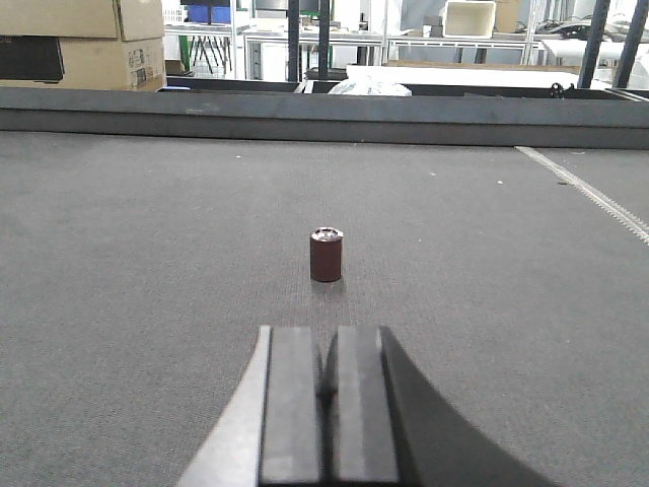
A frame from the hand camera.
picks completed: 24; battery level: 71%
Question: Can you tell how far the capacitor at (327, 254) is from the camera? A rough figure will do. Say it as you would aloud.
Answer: Four hundred thirty-five millimetres.

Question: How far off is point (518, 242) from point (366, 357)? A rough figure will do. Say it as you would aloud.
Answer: Four hundred seventy-eight millimetres.

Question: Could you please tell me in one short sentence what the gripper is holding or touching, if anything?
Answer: The gripper doesn't appear to be holding anything.

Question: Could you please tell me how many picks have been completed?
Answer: 24 picks

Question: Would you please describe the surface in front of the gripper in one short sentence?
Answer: It is a wide, flat, dark grey surface with a raised edge at the far side.

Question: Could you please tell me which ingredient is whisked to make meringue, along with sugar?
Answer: Egg whites

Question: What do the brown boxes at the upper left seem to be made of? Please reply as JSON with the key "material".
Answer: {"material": "cardboard"}

